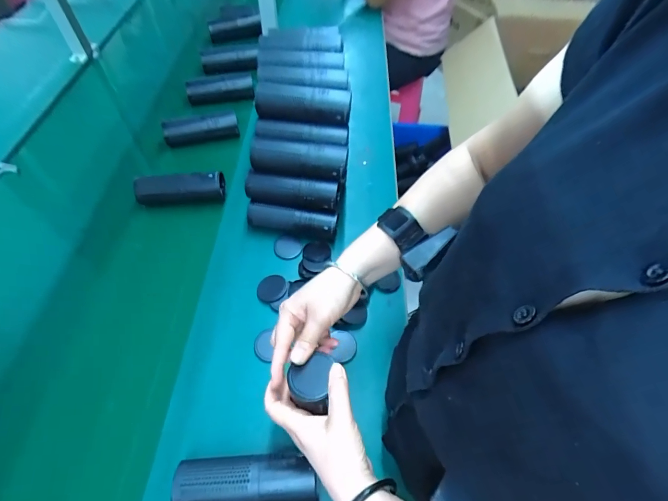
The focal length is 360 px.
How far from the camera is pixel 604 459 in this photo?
0.431ft

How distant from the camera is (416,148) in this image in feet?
4.951

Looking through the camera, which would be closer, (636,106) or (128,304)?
(636,106)

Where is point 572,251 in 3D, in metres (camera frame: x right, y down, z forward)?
(0.116, 0.001, 0.175)

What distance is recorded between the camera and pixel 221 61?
1014mm

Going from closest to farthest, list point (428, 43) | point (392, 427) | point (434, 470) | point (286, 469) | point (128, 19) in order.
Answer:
point (434, 470) → point (392, 427) → point (286, 469) → point (428, 43) → point (128, 19)

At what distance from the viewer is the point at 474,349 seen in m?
0.207

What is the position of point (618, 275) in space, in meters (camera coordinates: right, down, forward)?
(0.122, 0.011, 0.153)

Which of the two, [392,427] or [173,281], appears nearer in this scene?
[392,427]

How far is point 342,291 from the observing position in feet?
1.258

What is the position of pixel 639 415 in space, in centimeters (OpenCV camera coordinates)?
(10.9, 5.9, 12.8)

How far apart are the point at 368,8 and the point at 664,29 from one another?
1496 mm

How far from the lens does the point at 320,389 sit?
0.362 metres

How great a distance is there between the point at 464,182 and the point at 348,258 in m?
0.151

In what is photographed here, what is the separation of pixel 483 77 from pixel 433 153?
326 mm

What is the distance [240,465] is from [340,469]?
0.572ft

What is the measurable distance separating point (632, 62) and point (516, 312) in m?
0.147

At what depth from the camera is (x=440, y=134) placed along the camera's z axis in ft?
5.026

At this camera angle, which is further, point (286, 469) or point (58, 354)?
point (58, 354)

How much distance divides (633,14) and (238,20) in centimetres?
122.8

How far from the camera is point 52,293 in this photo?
1.980 feet

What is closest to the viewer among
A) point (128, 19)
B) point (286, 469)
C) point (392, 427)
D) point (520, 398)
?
point (520, 398)

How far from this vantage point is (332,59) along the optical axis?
25.67 inches
